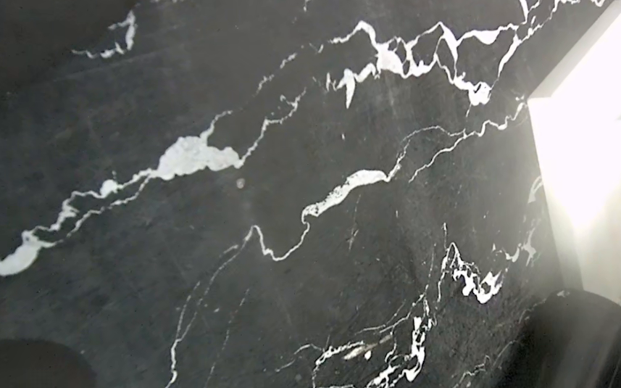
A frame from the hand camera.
The camera depth at pixel x=372, y=125 is 210 mm.
Pixel x=177, y=319 lies at roughly 163 mm from the camera.
From the viewpoint of this photo, pixel x=488, y=205 is 270 mm away.
